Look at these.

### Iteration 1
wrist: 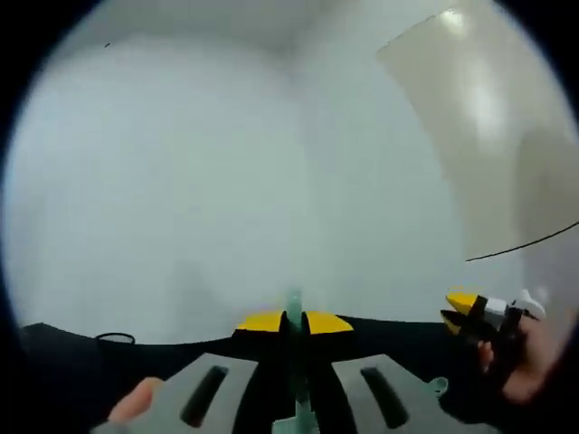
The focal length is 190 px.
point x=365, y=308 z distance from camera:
552 mm
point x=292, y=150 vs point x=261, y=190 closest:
Point x=261, y=190
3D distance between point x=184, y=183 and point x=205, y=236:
187 mm

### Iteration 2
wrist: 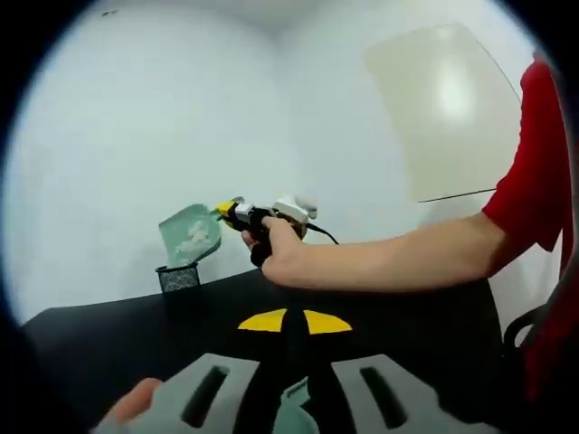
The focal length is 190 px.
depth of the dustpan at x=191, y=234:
374 mm
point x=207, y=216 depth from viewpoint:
397 mm
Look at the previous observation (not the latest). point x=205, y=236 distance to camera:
540 mm

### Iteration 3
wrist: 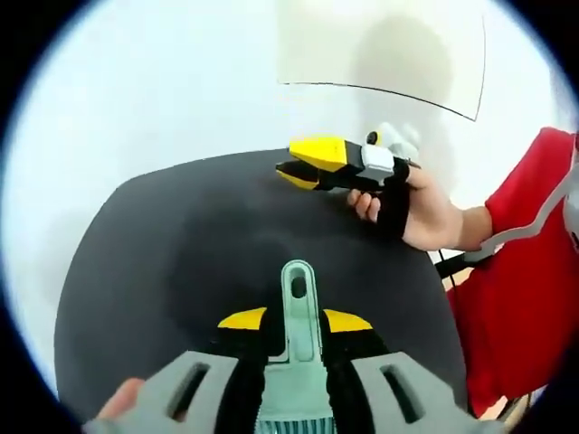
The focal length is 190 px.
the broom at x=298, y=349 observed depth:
113 mm
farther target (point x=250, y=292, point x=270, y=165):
Point x=270, y=165
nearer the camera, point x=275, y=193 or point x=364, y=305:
Point x=364, y=305
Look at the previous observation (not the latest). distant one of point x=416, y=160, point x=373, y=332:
Point x=416, y=160
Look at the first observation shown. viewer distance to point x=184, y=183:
532 mm
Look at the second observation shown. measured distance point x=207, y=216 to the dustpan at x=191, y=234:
55 mm
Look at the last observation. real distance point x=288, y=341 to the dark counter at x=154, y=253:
227 mm
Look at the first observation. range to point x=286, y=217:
700 mm
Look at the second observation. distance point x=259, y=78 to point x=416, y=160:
894 mm
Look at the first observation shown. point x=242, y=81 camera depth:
735 mm
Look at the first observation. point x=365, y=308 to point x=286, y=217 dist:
425 mm
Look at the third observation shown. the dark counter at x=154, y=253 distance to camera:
219 mm
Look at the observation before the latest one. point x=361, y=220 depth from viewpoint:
741 mm
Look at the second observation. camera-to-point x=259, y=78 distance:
818 mm
